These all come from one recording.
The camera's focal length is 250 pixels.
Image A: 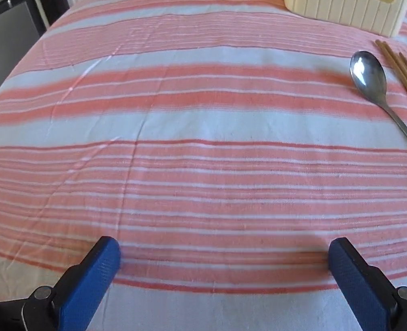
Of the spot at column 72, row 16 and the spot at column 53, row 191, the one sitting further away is the spot at column 72, row 16.
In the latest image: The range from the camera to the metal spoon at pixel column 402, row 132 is 13.9 cm.
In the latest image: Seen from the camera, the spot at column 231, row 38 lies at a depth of 21.0 cm.
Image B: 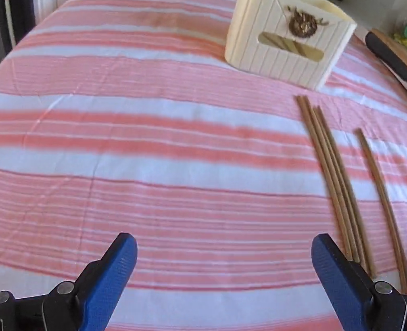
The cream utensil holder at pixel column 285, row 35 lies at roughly 27.9 cm from the camera.
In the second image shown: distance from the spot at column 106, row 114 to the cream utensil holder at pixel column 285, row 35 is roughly 23.8 cm
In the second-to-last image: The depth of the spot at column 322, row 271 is 9.9 cm.
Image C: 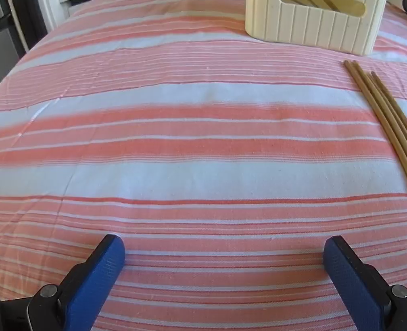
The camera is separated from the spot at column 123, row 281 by 10.3 cm.
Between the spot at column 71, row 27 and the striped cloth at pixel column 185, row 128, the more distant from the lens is the spot at column 71, row 27.
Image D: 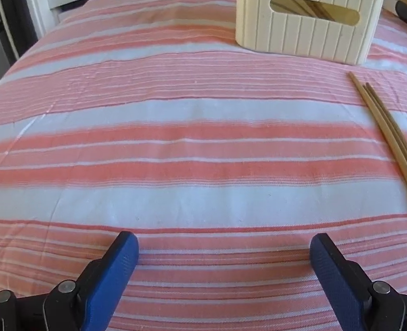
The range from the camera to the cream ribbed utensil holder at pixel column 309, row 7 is 19.4 cm.
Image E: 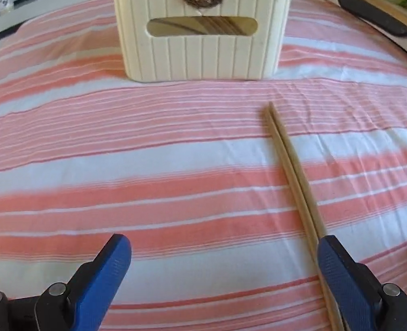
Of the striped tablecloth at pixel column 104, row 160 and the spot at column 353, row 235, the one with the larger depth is the striped tablecloth at pixel column 104, row 160.
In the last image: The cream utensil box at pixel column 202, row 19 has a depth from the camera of 18.7 cm.
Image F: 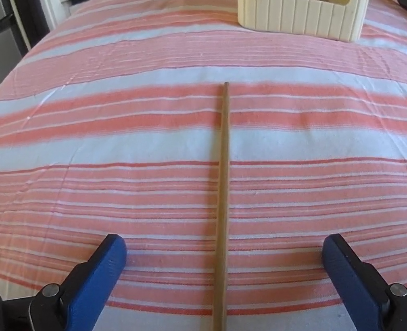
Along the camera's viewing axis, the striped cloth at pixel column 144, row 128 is 16.5 cm out.
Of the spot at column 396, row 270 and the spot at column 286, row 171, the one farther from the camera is the spot at column 286, row 171.
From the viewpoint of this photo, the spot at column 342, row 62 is 20.8 cm away.
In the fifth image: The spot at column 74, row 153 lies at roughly 17.7 cm from the camera.
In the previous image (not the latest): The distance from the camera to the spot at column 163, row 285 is 11.9 cm.
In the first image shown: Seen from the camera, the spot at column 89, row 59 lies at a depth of 21.3 cm.
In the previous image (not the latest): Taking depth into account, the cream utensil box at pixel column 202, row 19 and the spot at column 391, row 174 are 20.6 cm apart.
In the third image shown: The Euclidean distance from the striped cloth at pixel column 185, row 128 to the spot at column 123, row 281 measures 10.1 cm.
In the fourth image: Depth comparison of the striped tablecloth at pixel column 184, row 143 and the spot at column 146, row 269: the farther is the striped tablecloth at pixel column 184, row 143.
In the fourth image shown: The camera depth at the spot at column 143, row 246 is 11.7 cm.
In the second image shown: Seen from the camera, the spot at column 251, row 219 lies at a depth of 19.5 cm.
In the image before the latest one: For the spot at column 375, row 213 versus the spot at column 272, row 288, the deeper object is the spot at column 375, row 213.
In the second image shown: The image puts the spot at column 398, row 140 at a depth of 32.1 cm.
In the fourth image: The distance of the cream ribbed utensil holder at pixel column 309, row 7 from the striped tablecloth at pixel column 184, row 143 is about 18.7 cm.
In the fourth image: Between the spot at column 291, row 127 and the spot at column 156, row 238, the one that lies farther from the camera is the spot at column 291, row 127.
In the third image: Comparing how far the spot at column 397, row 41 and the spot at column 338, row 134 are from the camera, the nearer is the spot at column 338, row 134.
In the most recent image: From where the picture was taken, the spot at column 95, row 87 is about 20.6 cm away.
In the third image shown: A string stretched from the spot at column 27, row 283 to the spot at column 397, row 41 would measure 50.9 cm.
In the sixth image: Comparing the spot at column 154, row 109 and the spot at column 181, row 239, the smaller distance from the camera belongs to the spot at column 181, row 239.
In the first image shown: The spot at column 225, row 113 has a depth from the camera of 15.6 cm.
